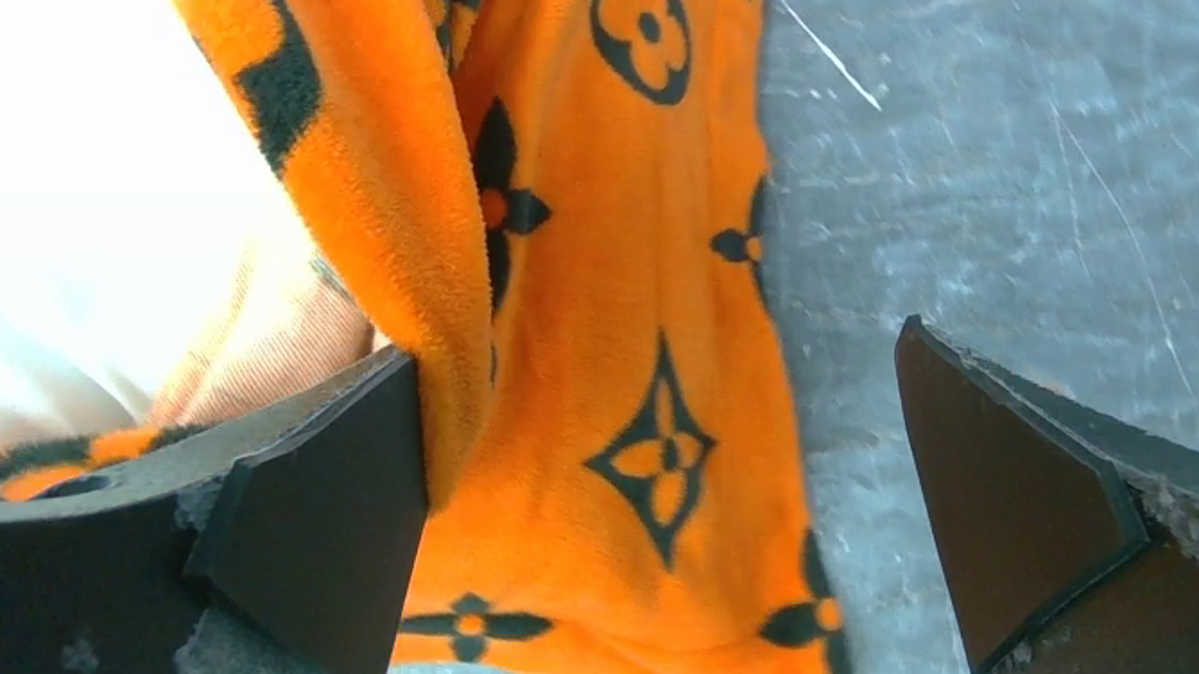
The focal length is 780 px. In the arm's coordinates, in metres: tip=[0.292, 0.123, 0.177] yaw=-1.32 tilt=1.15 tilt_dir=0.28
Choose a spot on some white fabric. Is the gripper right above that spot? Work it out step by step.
White fabric: pixel (99, 178)
Where the gripper would land: (705, 402)
Offset right in the image ≈ -0.166 m
Offset up in the image ≈ 0.054 m
Image right, in the arm's axes = (cos(yaw), sin(yaw)) = (cos(-1.32), sin(-1.32)) = (0.248, -0.969)
Image up, in the arm's axes = (-sin(yaw), cos(yaw)) = (0.969, 0.248)
Move = offset right · image right + offset up · image up = -0.166 · (0.248, -0.969) + 0.054 · (0.969, 0.248) = (0.011, 0.174) m
New position = tip + move = (0.292, 0.123) + (0.011, 0.174) = (0.303, 0.297) m
Length of the move = √(0.011² + 0.174²) = 0.174 m
Lined up (within 0.02 m)? 0.174 ≥ 0.02, so no
